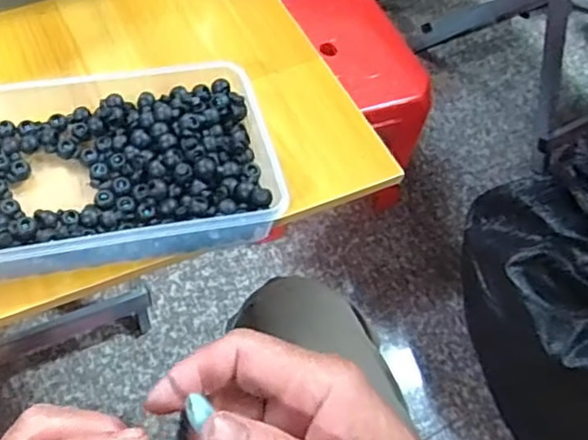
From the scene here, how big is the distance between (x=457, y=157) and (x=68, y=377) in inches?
31.58

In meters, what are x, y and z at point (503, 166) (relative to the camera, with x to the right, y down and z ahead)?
(0.376, -0.106, 1.222)

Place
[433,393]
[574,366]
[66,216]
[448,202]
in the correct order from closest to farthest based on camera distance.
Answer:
[66,216] < [574,366] < [433,393] < [448,202]

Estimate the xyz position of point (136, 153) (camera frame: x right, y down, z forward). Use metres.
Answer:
(-0.121, -0.051, 0.445)

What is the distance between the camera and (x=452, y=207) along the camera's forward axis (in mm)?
1139

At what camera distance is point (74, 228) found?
40.9 centimetres

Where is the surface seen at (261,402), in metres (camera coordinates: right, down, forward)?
(-0.015, 0.072, 0.251)

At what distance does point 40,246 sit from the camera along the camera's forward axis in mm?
384

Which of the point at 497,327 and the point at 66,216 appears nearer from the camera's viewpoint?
the point at 66,216

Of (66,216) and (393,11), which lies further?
(393,11)

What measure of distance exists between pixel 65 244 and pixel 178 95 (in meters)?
0.150

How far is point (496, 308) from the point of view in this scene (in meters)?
0.918

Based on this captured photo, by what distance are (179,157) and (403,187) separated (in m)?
0.757

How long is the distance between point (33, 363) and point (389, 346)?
0.544 m

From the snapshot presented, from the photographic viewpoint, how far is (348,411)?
0.772ft

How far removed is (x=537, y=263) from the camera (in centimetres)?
88.6

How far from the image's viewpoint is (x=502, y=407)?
3.178 ft

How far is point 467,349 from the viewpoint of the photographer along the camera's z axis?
3.317 feet

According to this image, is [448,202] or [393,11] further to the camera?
[393,11]

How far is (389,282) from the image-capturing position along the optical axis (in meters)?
1.041

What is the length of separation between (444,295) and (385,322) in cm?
10.8

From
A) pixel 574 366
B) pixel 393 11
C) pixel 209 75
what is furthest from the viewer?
pixel 393 11

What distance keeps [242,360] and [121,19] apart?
0.407m
